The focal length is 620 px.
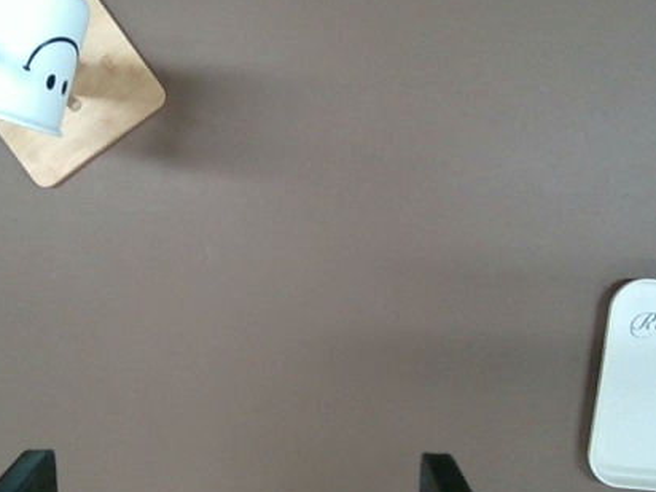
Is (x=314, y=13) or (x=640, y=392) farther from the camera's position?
(x=640, y=392)

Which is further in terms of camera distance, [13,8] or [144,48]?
[144,48]

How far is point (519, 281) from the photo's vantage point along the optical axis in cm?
65.2

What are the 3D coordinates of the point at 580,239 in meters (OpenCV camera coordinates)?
(0.256, -0.006, 0.652)

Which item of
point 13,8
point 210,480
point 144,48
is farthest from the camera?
point 210,480

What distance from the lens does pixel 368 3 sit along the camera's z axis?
24.43 inches

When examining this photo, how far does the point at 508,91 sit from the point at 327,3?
0.202 m

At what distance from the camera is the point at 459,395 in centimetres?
65.7

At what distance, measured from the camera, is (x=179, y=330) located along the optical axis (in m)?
0.633

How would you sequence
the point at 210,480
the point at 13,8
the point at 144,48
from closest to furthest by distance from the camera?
the point at 13,8 → the point at 144,48 → the point at 210,480

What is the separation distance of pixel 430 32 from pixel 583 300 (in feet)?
1.033

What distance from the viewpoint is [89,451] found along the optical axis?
63.7 cm

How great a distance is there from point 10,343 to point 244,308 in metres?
0.251

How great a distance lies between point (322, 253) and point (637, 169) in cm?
33.1

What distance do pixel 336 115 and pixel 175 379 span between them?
0.320 meters

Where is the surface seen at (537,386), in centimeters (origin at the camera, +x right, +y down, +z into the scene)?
(21.7, 14.7, 66.1)

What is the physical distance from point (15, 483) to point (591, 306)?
0.630 metres

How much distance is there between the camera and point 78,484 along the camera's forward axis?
63.9 centimetres

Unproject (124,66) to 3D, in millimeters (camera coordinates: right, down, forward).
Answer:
(-202, -179, 600)

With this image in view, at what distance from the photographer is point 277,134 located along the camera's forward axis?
2.049 feet

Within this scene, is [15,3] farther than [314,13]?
No

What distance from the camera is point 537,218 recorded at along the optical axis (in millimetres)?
648

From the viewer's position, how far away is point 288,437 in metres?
0.649
